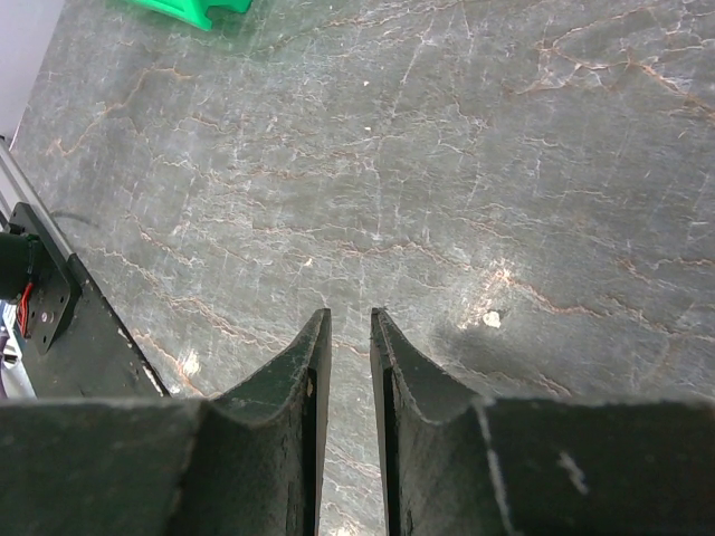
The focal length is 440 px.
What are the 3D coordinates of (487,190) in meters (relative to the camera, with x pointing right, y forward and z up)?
(0.053, 0.176, 0.032)

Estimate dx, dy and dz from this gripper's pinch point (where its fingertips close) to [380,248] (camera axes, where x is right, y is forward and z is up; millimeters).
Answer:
(14, 52, 28)

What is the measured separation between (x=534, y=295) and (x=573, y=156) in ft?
0.17

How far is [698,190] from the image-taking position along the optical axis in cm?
13.6

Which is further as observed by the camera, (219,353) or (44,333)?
(44,333)

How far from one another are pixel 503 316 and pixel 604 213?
0.165 ft

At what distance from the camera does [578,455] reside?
0.03 metres

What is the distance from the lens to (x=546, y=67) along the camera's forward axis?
170 mm

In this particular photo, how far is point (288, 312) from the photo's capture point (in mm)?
227

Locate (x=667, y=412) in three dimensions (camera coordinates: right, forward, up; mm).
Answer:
(24, 34, -11)

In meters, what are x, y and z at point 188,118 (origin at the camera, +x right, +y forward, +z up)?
(-0.121, 0.315, 0.109)

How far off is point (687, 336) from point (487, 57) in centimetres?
13.2

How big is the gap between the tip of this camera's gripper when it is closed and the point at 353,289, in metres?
0.06

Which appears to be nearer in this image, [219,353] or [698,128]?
[698,128]

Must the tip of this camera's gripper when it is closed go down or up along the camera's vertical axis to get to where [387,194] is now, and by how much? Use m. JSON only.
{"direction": "up", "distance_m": 0.053}

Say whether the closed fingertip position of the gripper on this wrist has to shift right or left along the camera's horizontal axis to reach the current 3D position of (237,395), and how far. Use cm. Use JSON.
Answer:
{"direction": "left", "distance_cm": 1.9}

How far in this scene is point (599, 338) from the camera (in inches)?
5.71

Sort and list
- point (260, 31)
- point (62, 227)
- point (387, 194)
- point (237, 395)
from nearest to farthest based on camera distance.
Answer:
1. point (237, 395)
2. point (387, 194)
3. point (260, 31)
4. point (62, 227)

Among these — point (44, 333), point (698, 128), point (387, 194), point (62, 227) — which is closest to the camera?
point (698, 128)

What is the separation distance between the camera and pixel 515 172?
17.1 cm

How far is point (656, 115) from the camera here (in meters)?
0.15

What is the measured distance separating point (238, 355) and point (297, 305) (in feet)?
0.17

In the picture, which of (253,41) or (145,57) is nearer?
(253,41)

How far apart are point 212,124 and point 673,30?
0.25m

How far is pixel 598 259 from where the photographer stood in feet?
0.49

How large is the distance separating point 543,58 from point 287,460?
0.585 ft

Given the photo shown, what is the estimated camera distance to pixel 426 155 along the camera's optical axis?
0.641ft
